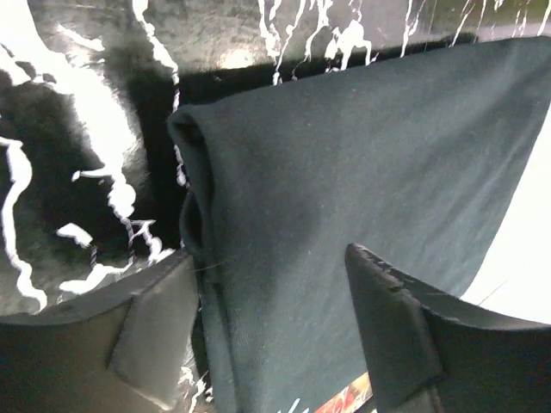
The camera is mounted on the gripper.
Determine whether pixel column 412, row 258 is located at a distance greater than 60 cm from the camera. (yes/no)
no
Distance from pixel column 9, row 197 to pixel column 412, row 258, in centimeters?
about 24.6 cm
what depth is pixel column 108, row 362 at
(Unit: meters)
about 0.068 m
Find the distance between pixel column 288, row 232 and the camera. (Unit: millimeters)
about 153 mm
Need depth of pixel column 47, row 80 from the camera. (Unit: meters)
about 0.095 m
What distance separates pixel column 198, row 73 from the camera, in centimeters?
about 12.0 cm
